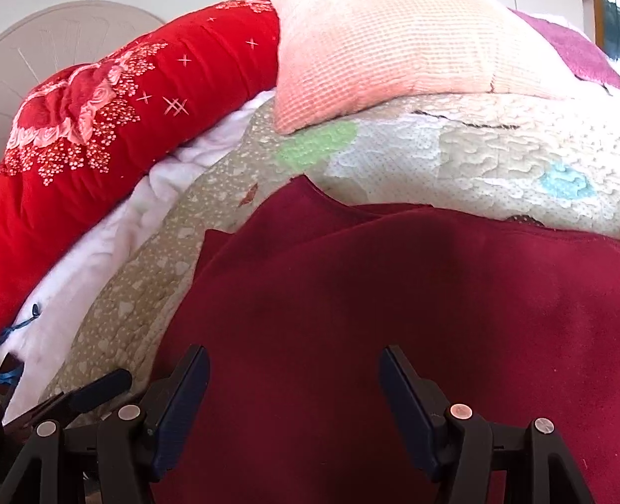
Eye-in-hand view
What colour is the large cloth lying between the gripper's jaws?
The cloth is a dark maroon red.
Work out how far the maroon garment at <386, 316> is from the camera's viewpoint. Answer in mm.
147
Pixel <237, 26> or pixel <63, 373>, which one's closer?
pixel <63, 373>
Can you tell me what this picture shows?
A black gripper is held over a maroon cloth on a bed with a patterned quilt, a peach pillow and a bright red embroidered fabric item.
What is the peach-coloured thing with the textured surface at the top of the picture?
It looks like a pillow or cushion.
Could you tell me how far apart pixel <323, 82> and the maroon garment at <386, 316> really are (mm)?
265
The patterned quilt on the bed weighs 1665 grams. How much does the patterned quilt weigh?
1665 grams
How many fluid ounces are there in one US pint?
There are 16 US fluid ounces in one US pint.
